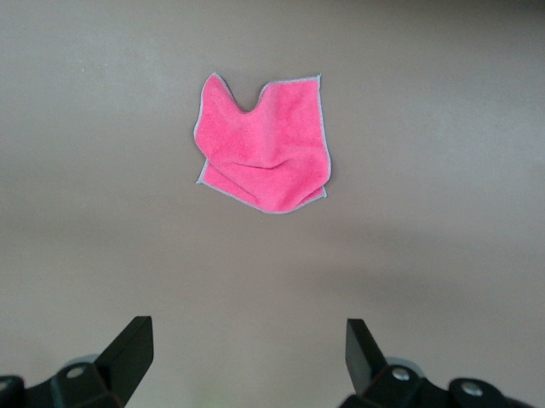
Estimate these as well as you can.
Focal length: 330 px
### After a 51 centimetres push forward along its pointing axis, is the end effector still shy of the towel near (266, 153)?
nope

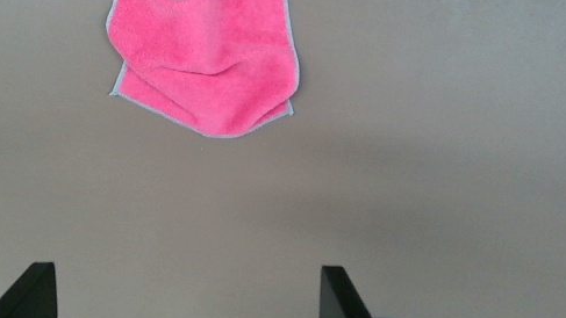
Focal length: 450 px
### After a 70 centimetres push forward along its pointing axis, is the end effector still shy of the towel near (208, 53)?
nope

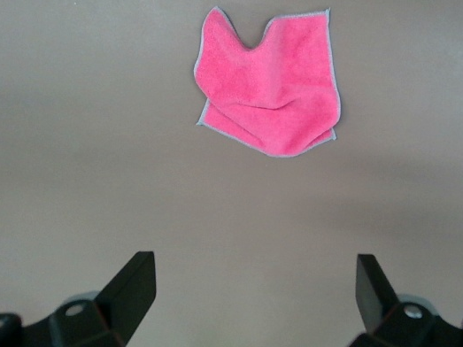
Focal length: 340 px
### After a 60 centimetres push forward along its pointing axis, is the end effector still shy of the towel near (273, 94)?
nope

